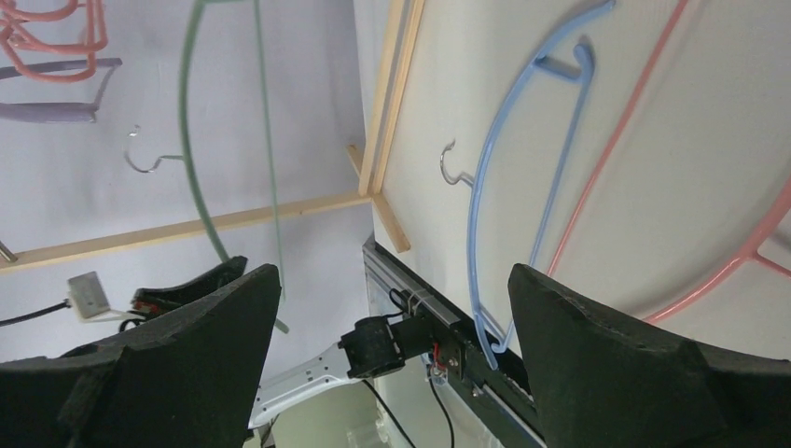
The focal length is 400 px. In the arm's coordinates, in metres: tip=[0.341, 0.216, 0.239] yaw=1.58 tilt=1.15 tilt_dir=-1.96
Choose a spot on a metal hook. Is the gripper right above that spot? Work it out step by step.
Metal hook: pixel (465, 177)
Where the gripper would land: (745, 168)
Error right in the image ≈ -0.272 m
Error up in the image ≈ -0.113 m
Image right, in the arm's axes = (cos(yaw), sin(yaw)) = (cos(1.58), sin(1.58)) = (-0.009, 1.000)
Image up, in the arm's axes = (-sin(yaw), cos(yaw)) = (-1.000, -0.009)
Move = error right * image right + error up * image up = -0.272 * (-0.009, 1.000) + (-0.113) * (-1.000, -0.009) = (0.115, -0.271) m
Goal = tip + move = (0.341, 0.216) + (0.115, -0.271) = (0.456, -0.055) m
Distance to move = sqrt(0.115^2 + (-0.271)^2) = 0.294 m
Lined up (within 0.02 m)? 0.294 >= 0.02, so no
